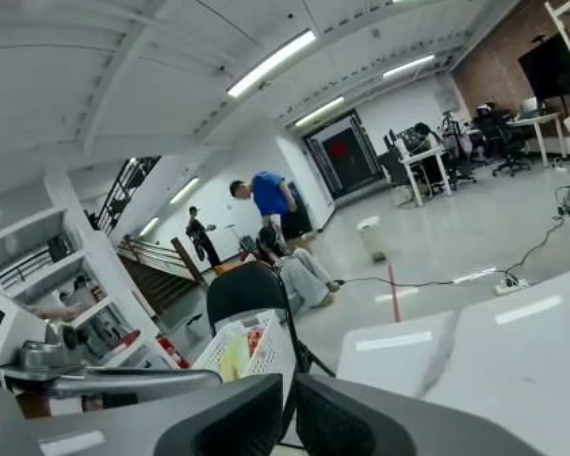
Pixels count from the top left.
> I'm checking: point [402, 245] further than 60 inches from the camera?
yes
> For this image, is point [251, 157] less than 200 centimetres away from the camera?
no
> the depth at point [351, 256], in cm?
approximately 240.0 centimetres
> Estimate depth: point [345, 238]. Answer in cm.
approximately 316.2 centimetres
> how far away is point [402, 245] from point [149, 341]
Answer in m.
approximately 2.571 metres
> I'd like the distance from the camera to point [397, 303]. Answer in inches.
approximately 47.6 inches
